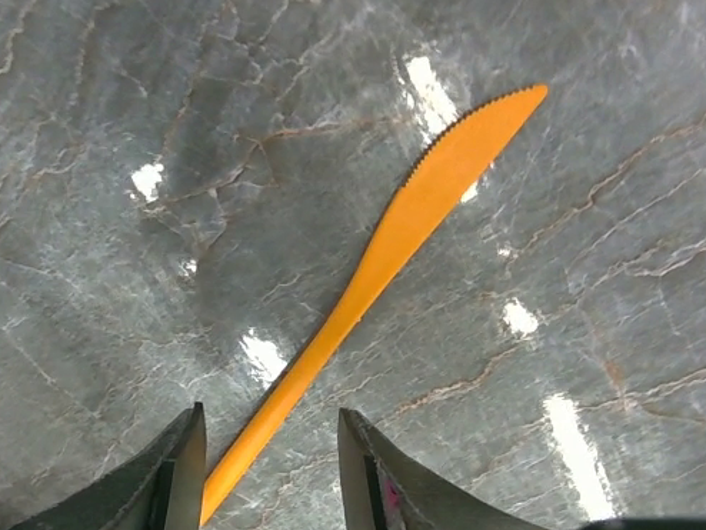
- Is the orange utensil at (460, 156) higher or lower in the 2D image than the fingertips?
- Higher.
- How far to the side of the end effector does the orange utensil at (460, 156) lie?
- 5 centimetres to the right.
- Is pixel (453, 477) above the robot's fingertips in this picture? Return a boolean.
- False.
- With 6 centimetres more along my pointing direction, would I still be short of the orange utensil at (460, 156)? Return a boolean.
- False
